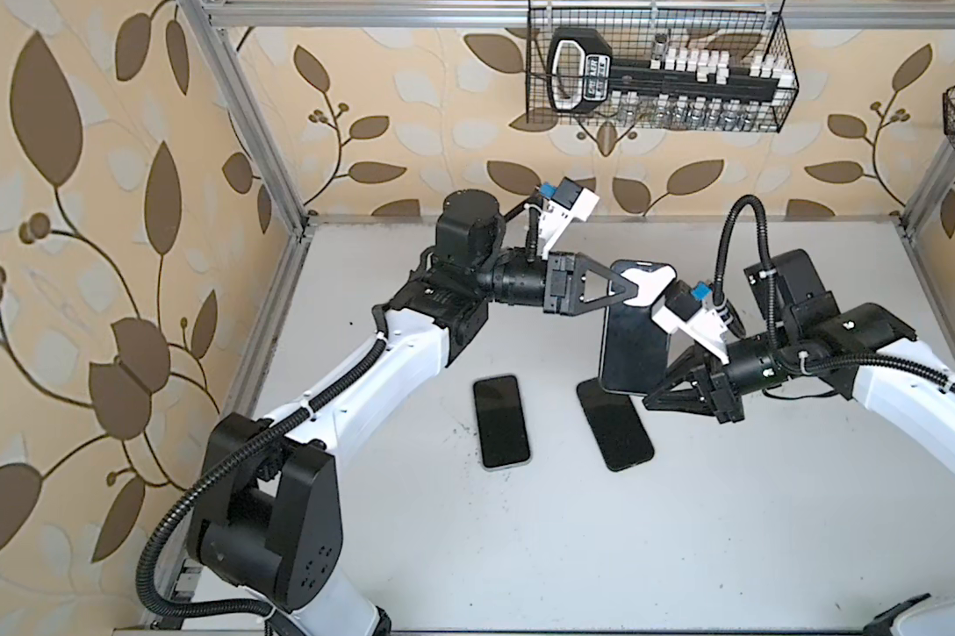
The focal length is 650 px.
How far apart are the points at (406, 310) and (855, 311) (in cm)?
42.5
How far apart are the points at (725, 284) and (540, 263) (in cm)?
19.3
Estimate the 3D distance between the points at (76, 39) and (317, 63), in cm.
34.0
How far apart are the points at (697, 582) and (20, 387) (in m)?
0.790
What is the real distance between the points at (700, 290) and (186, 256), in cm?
73.1
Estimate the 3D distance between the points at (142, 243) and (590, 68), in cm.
62.6
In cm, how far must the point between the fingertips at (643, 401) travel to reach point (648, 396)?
1.6
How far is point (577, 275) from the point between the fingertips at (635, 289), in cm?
7.0
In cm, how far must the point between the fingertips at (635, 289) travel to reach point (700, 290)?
7.4
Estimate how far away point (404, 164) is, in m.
1.173
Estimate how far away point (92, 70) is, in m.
0.759
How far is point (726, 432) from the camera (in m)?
0.950
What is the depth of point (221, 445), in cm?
45.9
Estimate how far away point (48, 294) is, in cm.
68.3
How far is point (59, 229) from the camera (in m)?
0.704
